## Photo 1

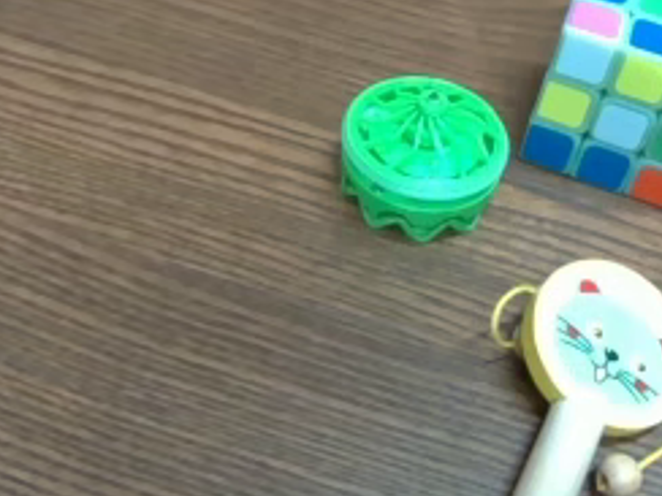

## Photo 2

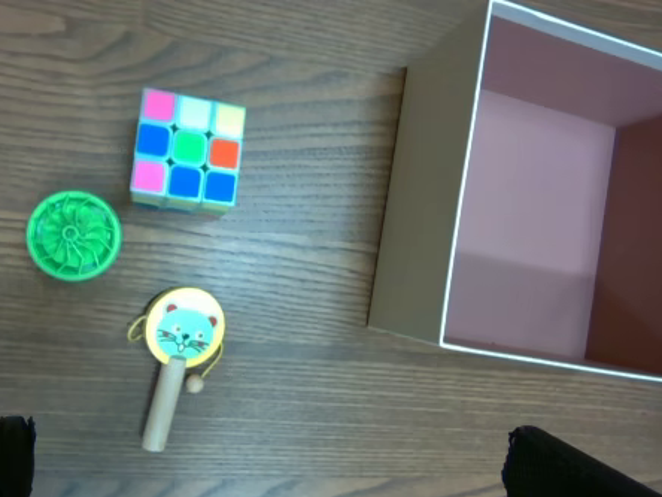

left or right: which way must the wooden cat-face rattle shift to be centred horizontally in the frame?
right
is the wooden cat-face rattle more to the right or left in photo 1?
right
